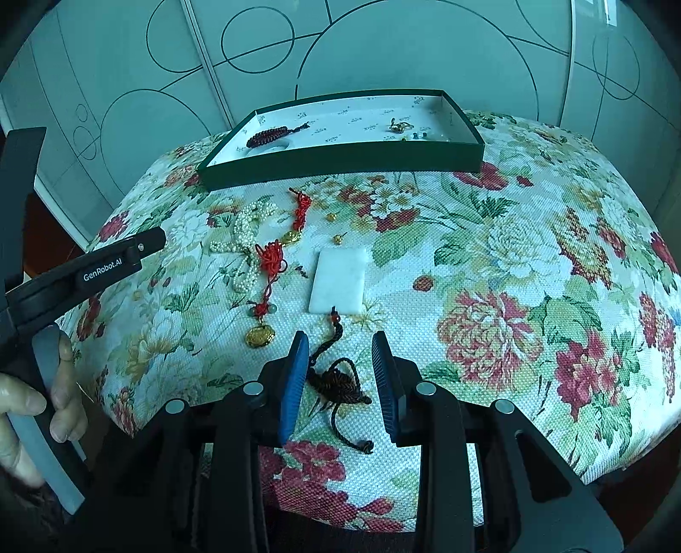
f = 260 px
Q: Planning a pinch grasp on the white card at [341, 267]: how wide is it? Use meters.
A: 0.036
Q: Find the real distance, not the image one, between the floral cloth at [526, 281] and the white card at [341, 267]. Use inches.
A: 5.5
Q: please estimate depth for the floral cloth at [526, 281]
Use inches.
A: 6.2
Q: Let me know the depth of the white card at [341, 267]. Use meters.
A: 0.189
